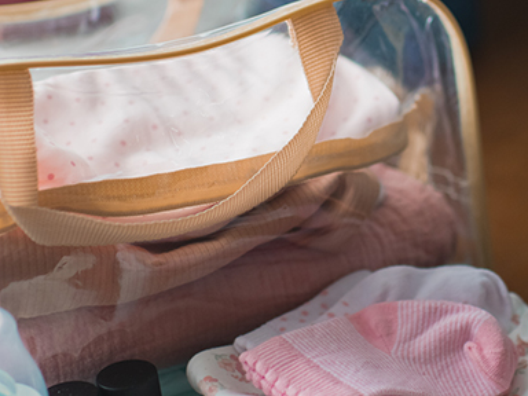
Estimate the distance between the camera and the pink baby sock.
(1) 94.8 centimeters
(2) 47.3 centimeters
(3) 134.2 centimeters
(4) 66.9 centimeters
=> 2
